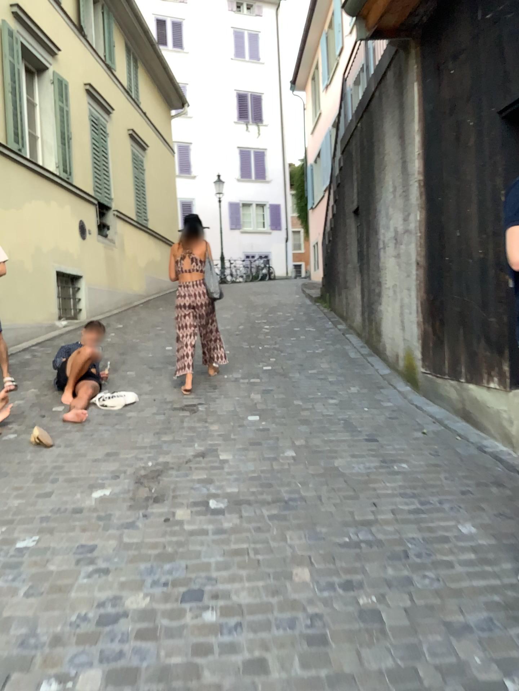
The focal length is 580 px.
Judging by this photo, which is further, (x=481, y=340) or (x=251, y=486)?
(x=481, y=340)

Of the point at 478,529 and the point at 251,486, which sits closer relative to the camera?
the point at 478,529

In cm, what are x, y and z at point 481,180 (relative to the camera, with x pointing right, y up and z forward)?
(146, 103, 380)

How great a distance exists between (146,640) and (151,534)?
76 centimetres

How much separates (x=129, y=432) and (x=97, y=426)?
0.29m

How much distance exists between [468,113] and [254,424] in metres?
2.66

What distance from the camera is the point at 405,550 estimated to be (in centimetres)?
256

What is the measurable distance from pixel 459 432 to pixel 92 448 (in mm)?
2570

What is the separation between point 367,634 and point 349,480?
1.37 metres

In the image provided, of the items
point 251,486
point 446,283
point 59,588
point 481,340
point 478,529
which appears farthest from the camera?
point 446,283

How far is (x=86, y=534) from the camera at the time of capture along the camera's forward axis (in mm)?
2715

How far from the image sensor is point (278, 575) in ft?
7.80

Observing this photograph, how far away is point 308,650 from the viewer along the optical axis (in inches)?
75.8

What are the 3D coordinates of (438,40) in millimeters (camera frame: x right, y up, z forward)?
(1379, 2288, 4457)

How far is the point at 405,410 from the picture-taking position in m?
4.70

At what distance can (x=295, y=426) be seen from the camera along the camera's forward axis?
4.34 meters

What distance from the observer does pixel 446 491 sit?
3.18m

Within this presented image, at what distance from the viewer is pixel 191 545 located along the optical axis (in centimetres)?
262

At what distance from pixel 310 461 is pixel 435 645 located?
1.74 metres

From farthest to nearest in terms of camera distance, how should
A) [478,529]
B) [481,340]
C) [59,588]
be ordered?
[481,340] > [478,529] > [59,588]

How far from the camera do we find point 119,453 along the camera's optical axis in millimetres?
3777

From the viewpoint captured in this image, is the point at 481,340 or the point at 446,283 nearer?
the point at 481,340

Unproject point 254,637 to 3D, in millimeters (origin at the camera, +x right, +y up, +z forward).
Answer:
(-15, -1033, 2002)
